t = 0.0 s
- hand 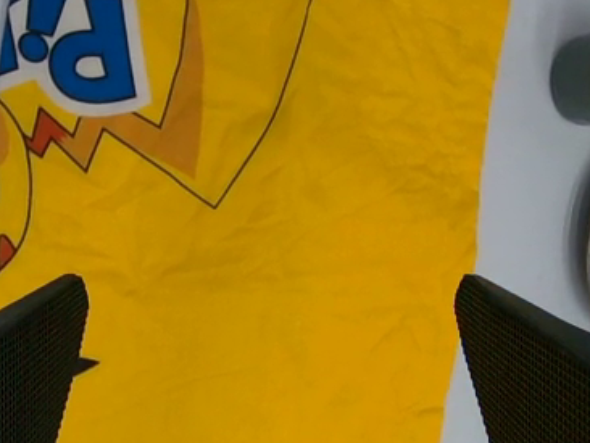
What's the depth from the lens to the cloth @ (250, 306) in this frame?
45.1 cm.
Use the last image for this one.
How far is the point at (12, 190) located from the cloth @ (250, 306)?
17.7 cm.
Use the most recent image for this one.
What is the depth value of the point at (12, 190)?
36.8 cm.
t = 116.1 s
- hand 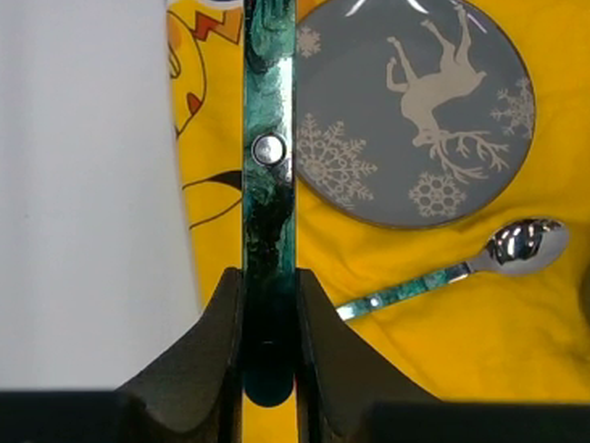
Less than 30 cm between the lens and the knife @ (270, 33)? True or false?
True.
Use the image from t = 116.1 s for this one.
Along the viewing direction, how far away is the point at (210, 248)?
48.3 cm.
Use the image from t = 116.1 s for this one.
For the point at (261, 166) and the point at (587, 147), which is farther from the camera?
The point at (587, 147).
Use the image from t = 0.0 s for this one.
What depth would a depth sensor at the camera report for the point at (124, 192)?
40.1 cm.
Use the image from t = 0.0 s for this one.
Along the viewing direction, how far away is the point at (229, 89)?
42.7 cm.
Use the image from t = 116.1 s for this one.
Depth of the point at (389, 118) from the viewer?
51.3 cm.
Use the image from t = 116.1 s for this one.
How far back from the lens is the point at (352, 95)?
51.5 cm.
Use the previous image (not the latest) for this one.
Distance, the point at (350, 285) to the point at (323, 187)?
8.0 cm.
